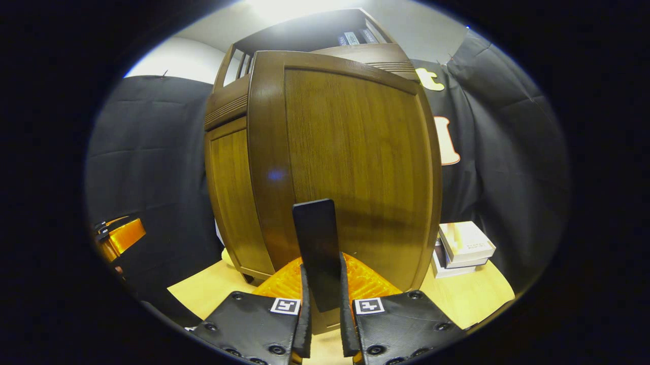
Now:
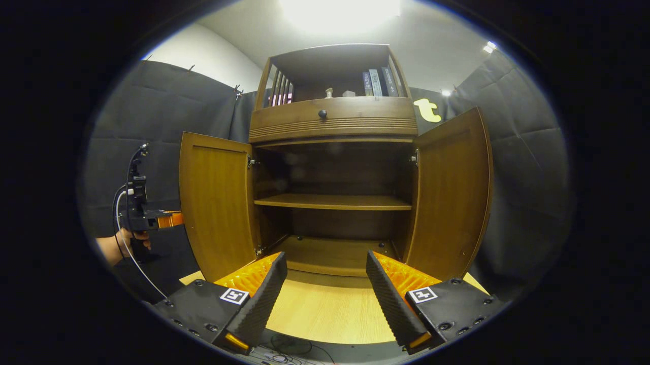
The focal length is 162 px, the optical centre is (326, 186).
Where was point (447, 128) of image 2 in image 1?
moved
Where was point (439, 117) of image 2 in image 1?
[441, 86]
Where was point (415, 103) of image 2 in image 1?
[412, 73]
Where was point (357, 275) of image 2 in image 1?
hidden
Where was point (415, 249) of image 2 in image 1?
moved
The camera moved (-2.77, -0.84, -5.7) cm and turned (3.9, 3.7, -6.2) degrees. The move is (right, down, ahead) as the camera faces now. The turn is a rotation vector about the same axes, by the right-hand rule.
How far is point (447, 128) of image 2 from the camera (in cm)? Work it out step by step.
In image 1: it moved, so can't triangulate
Depth ≈ 8.1 cm
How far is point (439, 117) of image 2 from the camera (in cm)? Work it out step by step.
In image 1: (441, 86)
Lens distortion: too large to triangulate
Depth ≈ 34.1 cm
